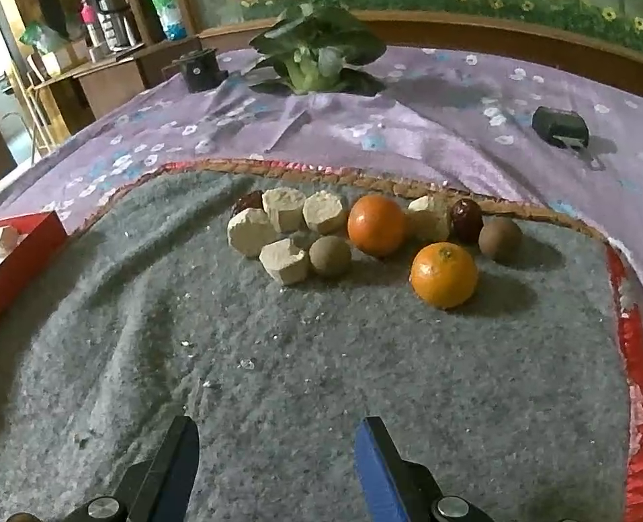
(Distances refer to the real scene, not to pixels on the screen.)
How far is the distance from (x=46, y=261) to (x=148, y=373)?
178 mm

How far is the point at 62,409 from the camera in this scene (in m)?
0.176

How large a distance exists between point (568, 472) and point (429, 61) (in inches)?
23.03

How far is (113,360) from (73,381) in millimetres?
26

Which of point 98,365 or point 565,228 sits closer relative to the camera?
point 98,365

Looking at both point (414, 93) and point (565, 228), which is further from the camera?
point (414, 93)

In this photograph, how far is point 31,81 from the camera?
1.643 m

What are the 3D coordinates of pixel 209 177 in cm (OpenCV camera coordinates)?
(-9.0, -7.1, 32.9)

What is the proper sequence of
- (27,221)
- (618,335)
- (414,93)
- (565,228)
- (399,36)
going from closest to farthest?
(618,335)
(565,228)
(27,221)
(414,93)
(399,36)

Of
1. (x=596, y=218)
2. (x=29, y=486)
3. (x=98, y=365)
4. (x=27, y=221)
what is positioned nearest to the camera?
(x=29, y=486)

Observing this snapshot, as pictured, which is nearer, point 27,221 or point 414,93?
point 27,221

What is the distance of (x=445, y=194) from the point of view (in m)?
0.270

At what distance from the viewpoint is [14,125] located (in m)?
3.207

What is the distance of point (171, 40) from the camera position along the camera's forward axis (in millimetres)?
1423

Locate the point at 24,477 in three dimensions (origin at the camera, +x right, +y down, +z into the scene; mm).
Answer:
(-147, 104, 146)

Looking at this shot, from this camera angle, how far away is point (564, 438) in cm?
14.0

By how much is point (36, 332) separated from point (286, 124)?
30.3cm

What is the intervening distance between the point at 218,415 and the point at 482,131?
1.125 feet

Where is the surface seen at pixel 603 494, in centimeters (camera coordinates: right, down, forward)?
(11.8, 8.5, 11.8)

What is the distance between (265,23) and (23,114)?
1.584 m

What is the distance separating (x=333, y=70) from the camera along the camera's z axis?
1.341ft

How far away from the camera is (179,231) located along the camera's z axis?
277 mm

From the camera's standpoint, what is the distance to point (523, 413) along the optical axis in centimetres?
15.3
